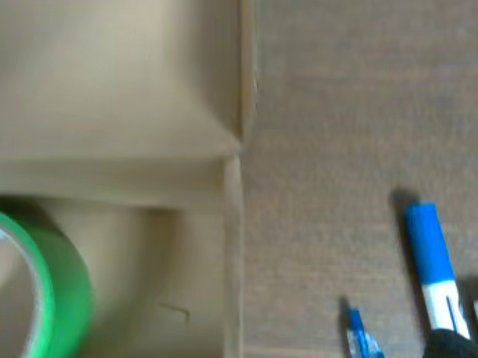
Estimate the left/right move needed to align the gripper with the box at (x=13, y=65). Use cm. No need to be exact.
Left 7 cm.
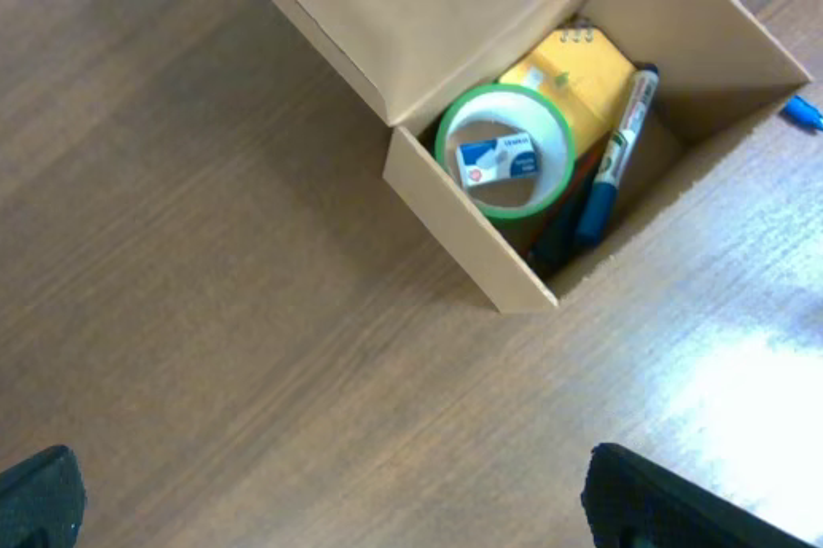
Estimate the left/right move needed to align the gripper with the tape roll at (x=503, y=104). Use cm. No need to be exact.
Right 11 cm.
